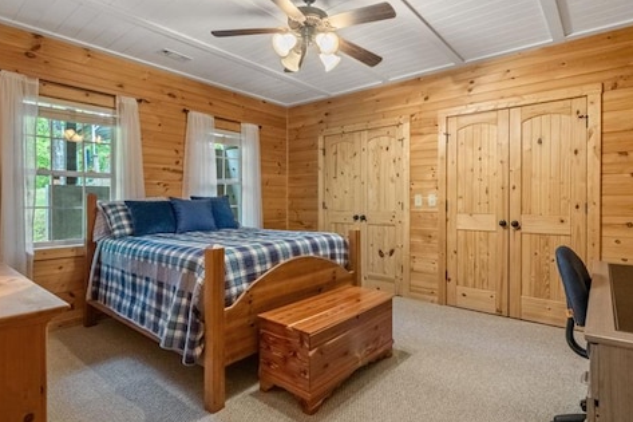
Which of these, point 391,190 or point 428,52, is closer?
point 428,52

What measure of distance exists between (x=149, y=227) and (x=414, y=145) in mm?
2894

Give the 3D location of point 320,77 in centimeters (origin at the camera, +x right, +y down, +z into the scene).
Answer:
(6, -157, 422)

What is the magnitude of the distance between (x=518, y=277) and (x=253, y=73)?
11.5ft

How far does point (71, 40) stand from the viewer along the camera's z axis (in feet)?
11.1

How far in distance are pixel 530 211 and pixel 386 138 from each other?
5.97ft

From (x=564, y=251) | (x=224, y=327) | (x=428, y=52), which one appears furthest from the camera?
(x=428, y=52)

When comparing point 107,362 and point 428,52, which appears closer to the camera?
point 107,362

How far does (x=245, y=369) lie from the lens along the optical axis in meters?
2.54

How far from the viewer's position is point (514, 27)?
9.54ft

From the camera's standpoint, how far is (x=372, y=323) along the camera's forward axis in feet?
7.89

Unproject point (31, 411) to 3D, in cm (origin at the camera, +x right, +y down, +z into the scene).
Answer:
(-91, 64, 124)

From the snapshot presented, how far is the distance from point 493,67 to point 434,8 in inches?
48.6

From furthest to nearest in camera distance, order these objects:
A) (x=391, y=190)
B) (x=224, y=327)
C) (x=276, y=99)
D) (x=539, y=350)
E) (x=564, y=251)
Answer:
(x=276, y=99) → (x=391, y=190) → (x=539, y=350) → (x=224, y=327) → (x=564, y=251)

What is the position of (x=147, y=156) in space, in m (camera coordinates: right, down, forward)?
(-1.76, -0.58, 3.94)

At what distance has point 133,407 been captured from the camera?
2.11 meters

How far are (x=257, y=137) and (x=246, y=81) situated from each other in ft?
2.58

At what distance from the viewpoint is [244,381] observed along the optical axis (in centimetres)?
238

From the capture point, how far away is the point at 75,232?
142 inches

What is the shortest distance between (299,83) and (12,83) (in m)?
2.69

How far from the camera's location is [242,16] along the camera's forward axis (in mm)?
2817

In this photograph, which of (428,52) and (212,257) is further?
(428,52)

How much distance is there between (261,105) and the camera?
5.08 m
